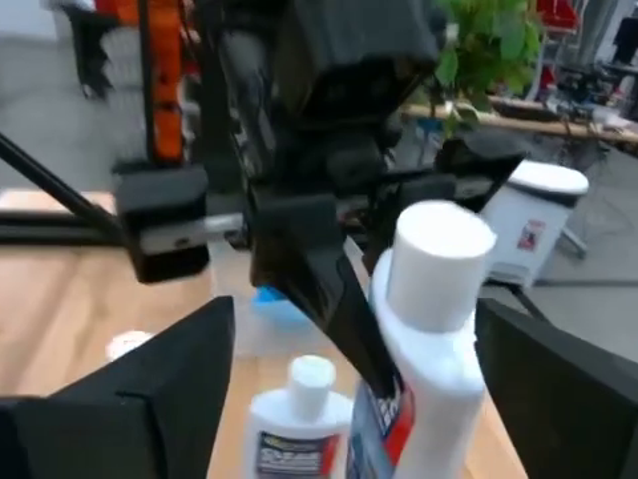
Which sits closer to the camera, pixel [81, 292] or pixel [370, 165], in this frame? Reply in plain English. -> The closer one is pixel [370, 165].
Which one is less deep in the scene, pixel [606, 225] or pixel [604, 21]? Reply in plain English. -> Going with pixel [606, 225].
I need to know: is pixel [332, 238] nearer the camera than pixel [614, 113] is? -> yes
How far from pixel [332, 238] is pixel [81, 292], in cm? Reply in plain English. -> Looks like 49.8 cm.
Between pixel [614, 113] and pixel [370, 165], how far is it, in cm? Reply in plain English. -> Roughly 307.2 cm.
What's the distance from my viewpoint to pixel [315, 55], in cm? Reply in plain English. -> I'd estimate 14.0 cm.
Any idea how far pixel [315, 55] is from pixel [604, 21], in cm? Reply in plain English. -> Around 607.8 cm.
